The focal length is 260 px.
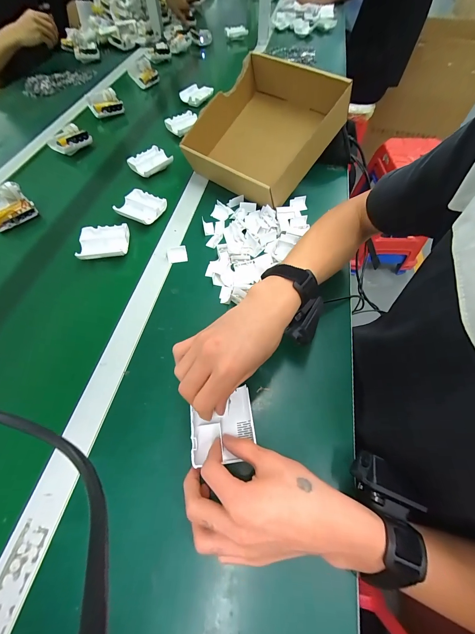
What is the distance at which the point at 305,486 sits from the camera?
221 millimetres

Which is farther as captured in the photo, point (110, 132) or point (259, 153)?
point (110, 132)

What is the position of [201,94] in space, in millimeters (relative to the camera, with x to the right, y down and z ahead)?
(-100, -619, 716)

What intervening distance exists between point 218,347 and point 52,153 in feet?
2.256

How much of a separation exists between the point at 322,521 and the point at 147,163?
0.663 m

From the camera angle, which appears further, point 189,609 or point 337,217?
point 337,217

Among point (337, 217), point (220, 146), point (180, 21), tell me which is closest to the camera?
point (337, 217)

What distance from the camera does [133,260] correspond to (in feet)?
1.570

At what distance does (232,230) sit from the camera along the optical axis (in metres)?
0.454

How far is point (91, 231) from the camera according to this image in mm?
450

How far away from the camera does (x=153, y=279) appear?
429 millimetres

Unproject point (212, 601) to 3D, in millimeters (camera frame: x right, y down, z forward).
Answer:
(-23, 259, 235)

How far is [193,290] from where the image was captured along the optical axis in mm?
417

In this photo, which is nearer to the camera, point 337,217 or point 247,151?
point 337,217

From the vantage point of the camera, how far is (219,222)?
1.586 ft

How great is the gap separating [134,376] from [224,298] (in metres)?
0.168

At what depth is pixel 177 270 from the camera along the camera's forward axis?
434 millimetres

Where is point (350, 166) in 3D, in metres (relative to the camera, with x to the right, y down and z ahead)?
(0.247, -0.329, 0.564)

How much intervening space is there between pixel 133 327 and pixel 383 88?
1.588 m

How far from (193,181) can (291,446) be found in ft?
1.699

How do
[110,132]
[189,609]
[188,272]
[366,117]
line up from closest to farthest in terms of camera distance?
[189,609], [188,272], [110,132], [366,117]

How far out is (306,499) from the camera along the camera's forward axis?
21.3 centimetres

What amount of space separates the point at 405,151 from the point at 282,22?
2.278 ft
